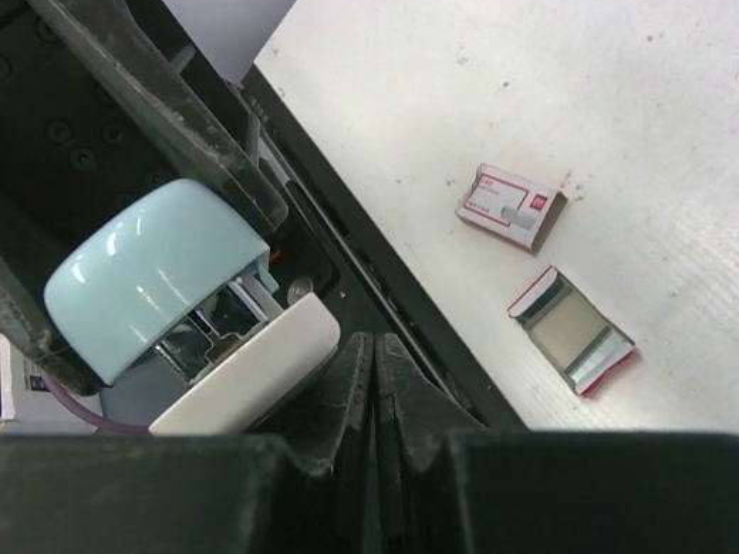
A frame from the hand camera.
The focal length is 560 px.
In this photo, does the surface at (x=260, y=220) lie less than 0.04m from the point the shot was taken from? no
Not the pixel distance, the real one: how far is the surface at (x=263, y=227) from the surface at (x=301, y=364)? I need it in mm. 23mm
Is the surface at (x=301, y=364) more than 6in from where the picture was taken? no
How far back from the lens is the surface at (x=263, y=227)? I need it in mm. 83mm
